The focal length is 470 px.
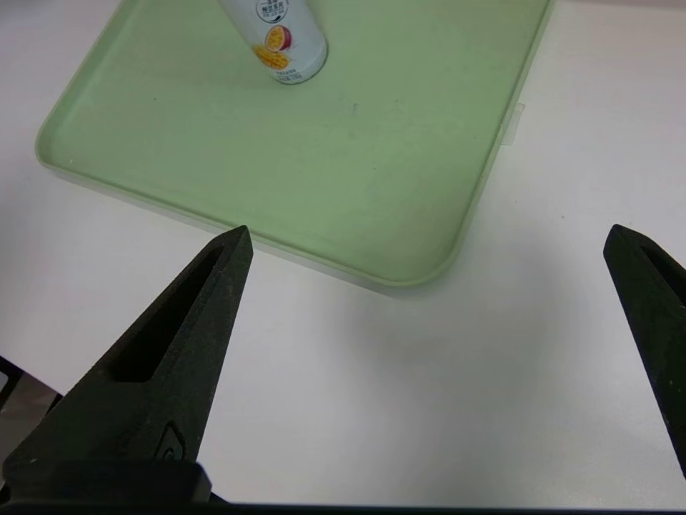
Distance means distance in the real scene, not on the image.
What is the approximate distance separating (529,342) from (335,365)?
10.9 cm

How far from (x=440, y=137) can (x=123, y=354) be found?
0.821ft

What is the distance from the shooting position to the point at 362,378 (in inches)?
10.25

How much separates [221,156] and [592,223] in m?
0.257

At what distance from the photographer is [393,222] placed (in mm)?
284

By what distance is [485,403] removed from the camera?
232 millimetres

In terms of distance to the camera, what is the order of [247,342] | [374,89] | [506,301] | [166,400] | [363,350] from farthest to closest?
[374,89]
[247,342]
[363,350]
[506,301]
[166,400]

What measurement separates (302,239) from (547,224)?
0.490 ft

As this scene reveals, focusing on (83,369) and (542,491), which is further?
(83,369)

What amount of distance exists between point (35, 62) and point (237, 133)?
27.8cm

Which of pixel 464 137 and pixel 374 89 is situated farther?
pixel 374 89

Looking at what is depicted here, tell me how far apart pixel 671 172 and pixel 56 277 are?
424 mm

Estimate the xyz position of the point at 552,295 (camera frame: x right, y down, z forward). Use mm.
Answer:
(112, 20, 237)

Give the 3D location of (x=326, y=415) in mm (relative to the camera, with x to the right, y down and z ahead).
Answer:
(-8, 88, 261)

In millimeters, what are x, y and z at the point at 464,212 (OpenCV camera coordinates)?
(72, -27, 270)

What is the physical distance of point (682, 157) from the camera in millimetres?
236

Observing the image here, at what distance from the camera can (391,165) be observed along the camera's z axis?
0.977 ft

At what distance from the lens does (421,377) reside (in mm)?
248

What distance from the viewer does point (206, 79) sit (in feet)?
1.269

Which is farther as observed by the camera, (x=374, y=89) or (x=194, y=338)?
(x=374, y=89)

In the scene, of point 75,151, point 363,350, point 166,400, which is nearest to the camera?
point 166,400

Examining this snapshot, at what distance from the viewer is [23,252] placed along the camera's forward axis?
1.299 ft

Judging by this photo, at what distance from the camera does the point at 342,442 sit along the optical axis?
253 millimetres
